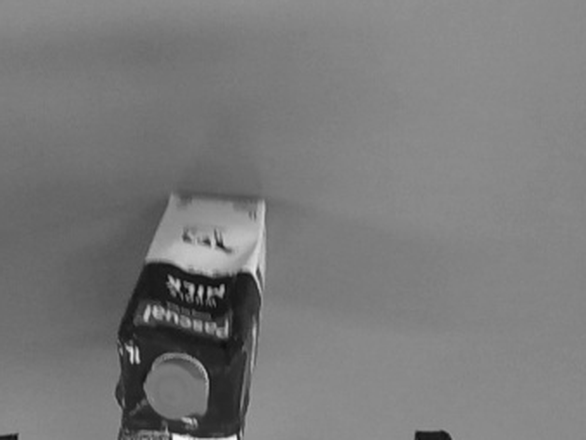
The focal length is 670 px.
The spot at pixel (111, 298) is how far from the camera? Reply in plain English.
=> Approximately 55.2 cm.
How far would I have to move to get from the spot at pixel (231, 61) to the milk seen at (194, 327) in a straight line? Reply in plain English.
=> Just about 20.8 cm.
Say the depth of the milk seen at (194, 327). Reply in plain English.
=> About 36.7 cm.
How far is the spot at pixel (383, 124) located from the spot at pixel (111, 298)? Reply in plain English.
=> About 26.2 cm, straight-line.
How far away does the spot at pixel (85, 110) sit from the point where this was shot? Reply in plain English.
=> The spot at pixel (85, 110) sits about 49.2 cm away.
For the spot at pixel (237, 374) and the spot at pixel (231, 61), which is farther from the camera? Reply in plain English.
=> The spot at pixel (231, 61) lies farther out.
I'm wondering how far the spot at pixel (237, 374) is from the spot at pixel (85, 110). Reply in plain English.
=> 24.7 cm
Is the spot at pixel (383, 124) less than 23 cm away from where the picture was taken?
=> no
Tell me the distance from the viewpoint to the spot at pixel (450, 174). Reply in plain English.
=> The spot at pixel (450, 174) sits about 51.6 cm away.
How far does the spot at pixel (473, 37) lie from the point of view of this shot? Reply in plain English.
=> Somewhere near 47.7 cm.
